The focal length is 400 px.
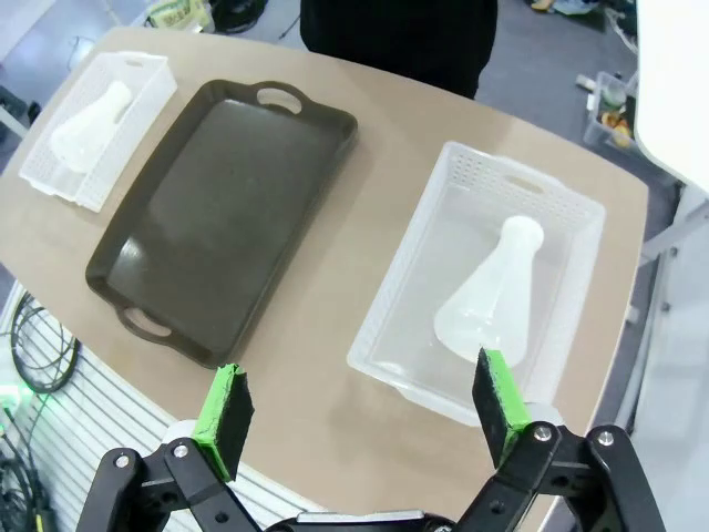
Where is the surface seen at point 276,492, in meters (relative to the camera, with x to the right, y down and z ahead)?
(-0.128, 0.348, 0.579)

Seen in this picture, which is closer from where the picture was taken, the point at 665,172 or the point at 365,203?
the point at 365,203

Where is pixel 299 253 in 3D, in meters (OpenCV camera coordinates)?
(-0.072, -0.031, 0.513)

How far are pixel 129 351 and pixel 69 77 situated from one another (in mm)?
704

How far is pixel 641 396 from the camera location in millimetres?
1216

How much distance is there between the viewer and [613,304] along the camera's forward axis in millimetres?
457

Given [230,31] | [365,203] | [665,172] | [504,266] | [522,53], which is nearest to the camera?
[504,266]

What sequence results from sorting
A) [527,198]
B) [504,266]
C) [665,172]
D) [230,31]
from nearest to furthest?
[504,266] → [527,198] → [665,172] → [230,31]

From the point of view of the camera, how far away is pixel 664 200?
1.352 m

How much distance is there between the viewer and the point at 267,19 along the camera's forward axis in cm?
182.7

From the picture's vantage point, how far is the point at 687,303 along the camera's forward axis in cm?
114.9

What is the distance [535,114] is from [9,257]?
6.109 feet

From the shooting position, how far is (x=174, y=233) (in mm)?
534

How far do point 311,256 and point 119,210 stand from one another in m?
0.307

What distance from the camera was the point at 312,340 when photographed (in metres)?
0.481

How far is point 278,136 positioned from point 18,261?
54.6 centimetres

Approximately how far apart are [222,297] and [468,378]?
0.324m

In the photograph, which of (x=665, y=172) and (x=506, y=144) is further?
(x=665, y=172)

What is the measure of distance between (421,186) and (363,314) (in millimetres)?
187

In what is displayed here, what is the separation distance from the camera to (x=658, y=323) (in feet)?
4.238

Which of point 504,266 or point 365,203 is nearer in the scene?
point 504,266

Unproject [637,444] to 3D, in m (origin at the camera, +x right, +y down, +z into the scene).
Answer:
(1.015, 0.603, 1.101)

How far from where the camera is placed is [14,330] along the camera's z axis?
2.183ft
